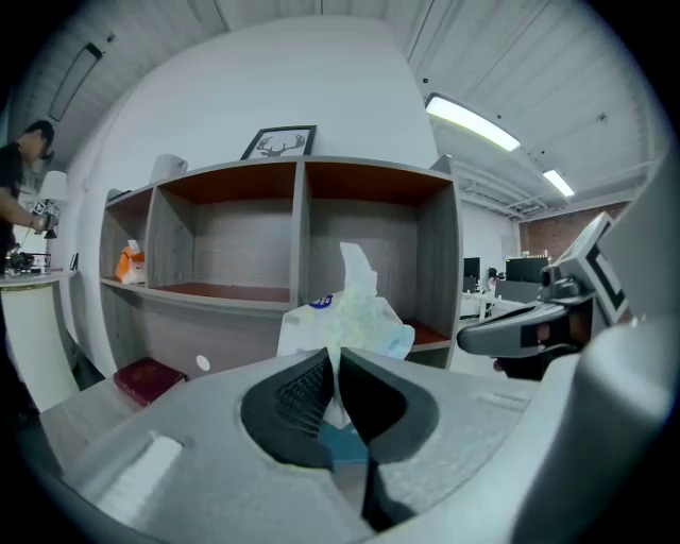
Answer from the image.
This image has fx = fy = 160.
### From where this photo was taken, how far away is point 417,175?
0.219 m

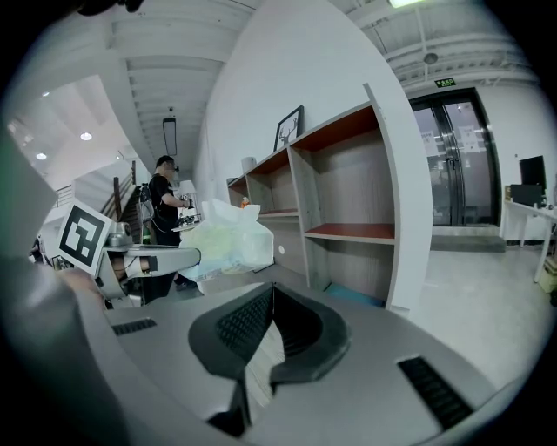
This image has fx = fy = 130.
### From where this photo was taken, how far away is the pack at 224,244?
0.181 m

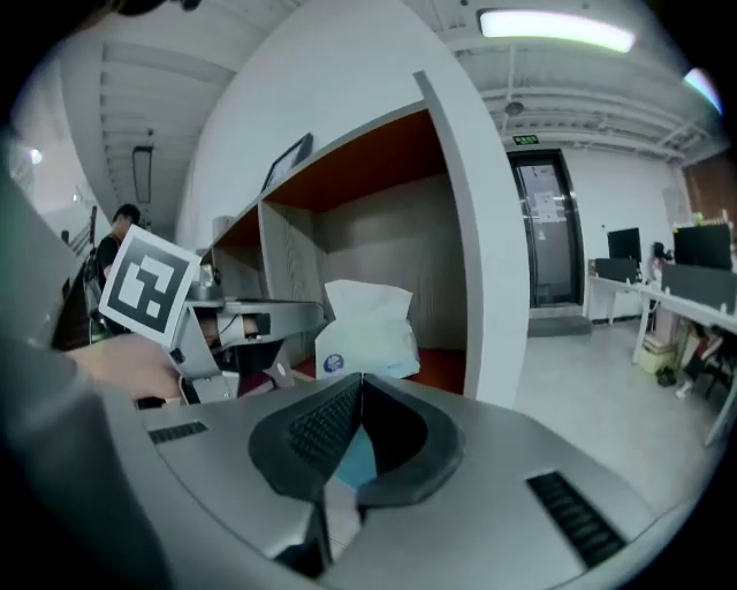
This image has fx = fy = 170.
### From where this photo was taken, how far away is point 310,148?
0.309 m

